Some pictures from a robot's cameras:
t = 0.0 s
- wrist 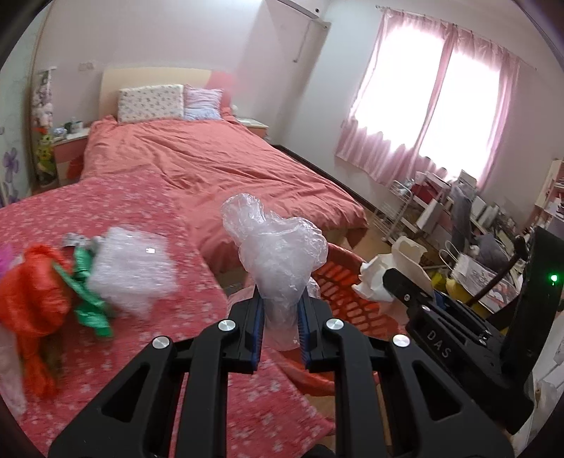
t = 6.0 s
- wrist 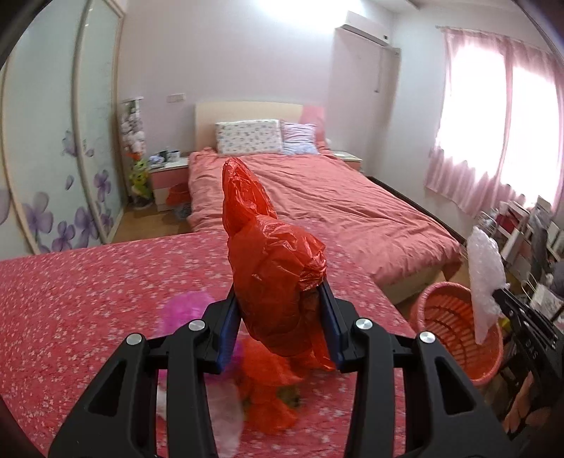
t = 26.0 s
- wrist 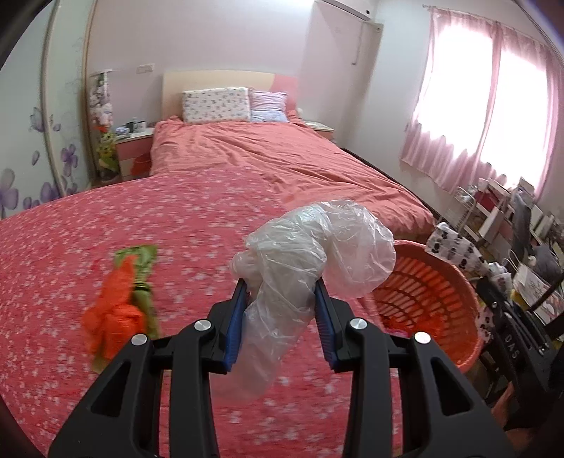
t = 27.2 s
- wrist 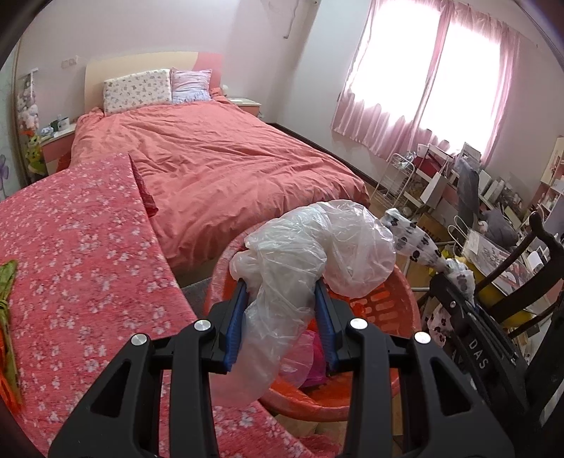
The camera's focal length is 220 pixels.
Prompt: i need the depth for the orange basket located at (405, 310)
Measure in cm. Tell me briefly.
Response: Estimated at 25.8 cm.

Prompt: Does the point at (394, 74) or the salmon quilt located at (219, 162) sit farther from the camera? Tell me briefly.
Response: The point at (394, 74) is the more distant one.

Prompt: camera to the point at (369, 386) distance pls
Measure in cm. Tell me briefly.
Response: It's roughly 4.7 cm from the lens.

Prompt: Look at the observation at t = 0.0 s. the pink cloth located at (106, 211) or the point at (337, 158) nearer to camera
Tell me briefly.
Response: I'd say the pink cloth located at (106, 211).

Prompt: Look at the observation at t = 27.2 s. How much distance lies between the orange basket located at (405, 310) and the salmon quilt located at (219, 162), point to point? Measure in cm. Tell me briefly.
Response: Just about 89.0 cm.

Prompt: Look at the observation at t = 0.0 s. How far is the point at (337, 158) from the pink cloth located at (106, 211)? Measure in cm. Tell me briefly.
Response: Estimated: 269.5 cm.

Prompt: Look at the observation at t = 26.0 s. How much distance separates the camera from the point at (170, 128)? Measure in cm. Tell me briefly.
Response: The point at (170, 128) sits about 156.0 cm away.

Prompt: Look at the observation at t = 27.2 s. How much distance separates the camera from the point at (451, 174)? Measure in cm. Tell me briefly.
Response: Approximately 134.1 cm.

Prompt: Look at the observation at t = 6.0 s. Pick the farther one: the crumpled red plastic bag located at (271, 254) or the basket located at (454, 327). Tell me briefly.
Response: The basket.

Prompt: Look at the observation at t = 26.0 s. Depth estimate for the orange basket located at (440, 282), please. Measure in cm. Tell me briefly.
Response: Looks like 36.8 cm.

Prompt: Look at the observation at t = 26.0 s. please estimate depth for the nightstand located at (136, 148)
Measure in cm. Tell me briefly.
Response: Roughly 156.8 cm from the viewpoint.

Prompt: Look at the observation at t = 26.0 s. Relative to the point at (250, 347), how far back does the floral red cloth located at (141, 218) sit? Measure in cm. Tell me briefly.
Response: 21.6 cm, approximately.

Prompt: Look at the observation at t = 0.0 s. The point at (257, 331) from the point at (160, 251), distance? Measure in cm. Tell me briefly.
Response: approx 22.0 cm

